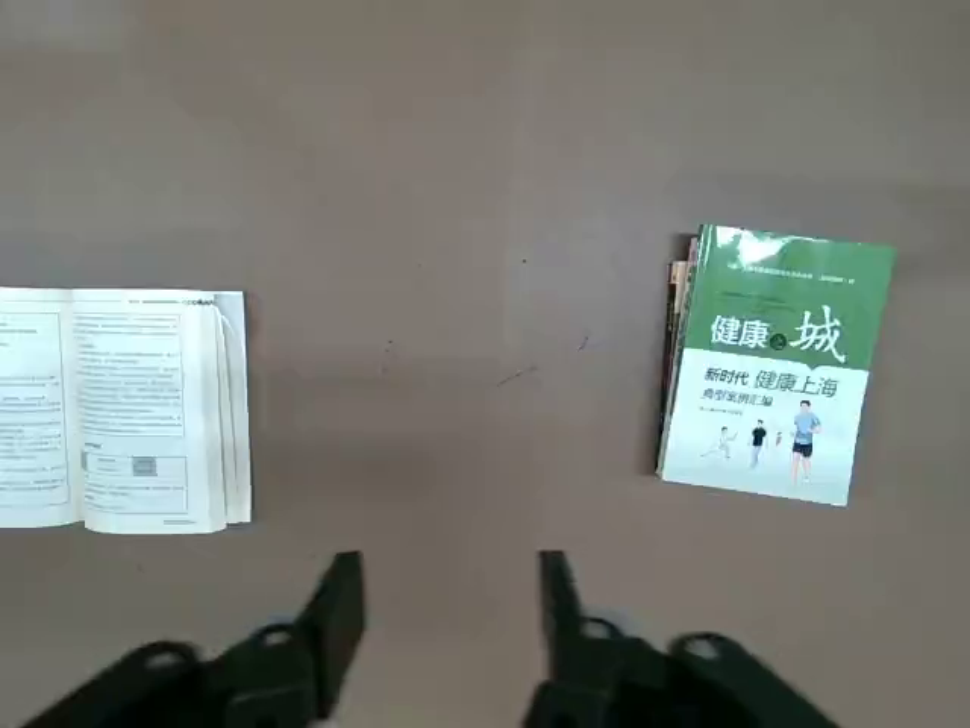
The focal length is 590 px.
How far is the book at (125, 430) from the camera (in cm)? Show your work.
Actual size ≈ 24.0 cm
Opposite edges: (125, 290), (125, 533)
Apparent size = 533 - 290 = 243 px
Distance from the camera = focal length * actual size / apparent size = 590 * 24.0 / 243 = 58.3 cm
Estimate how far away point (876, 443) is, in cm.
57.8
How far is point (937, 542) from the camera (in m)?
0.584
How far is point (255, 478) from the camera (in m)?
0.606
